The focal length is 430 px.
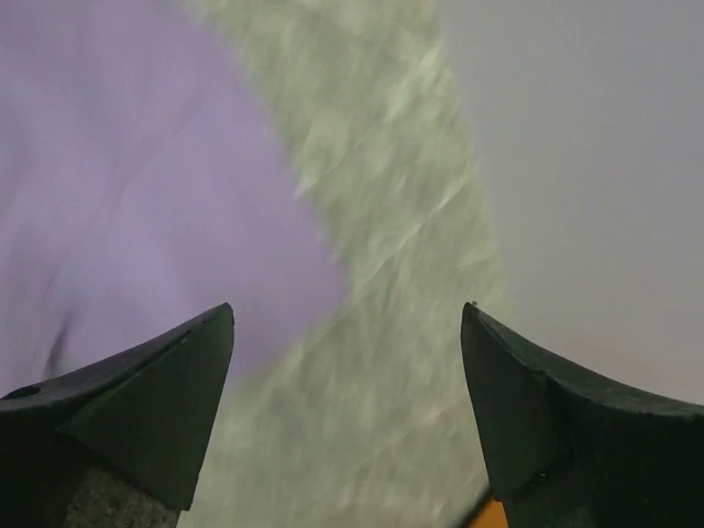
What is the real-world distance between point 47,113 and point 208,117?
0.087 meters

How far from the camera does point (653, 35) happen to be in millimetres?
280

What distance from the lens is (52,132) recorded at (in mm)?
233

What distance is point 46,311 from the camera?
0.788 ft

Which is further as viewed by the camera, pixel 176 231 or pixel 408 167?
pixel 408 167

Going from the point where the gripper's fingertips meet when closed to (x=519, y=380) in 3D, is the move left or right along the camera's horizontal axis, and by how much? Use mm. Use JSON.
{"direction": "right", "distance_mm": 40}

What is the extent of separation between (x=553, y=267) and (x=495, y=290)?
0.273ft

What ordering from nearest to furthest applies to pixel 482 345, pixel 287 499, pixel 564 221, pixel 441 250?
pixel 482 345, pixel 287 499, pixel 564 221, pixel 441 250

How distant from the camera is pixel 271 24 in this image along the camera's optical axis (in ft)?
0.988

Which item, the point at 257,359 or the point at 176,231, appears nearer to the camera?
the point at 176,231

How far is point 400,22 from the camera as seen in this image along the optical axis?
14.63 inches

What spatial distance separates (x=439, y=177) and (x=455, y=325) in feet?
0.517

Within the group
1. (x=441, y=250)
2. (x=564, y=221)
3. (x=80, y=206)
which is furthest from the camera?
(x=441, y=250)

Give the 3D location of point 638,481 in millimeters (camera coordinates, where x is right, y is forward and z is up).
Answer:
(37, 57, -29)

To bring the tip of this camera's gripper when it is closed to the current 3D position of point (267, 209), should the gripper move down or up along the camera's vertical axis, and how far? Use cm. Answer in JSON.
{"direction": "up", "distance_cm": 5.7}

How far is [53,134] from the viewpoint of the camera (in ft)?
0.765

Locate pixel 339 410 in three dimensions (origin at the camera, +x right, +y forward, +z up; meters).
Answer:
(-0.019, 0.379, -0.131)

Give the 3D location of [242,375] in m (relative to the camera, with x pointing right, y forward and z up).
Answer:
(-0.087, 0.318, -0.084)

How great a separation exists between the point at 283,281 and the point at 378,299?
10.0cm

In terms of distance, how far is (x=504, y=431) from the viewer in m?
0.104

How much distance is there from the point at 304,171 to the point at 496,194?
0.675 ft

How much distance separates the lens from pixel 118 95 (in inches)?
9.82

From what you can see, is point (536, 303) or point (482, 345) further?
point (536, 303)

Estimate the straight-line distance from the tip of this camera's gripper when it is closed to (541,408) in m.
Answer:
0.079

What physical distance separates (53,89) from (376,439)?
0.366m

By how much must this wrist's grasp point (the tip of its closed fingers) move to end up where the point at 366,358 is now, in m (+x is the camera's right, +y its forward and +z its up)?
(0.011, 0.242, -0.068)

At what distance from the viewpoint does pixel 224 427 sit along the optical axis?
0.314m
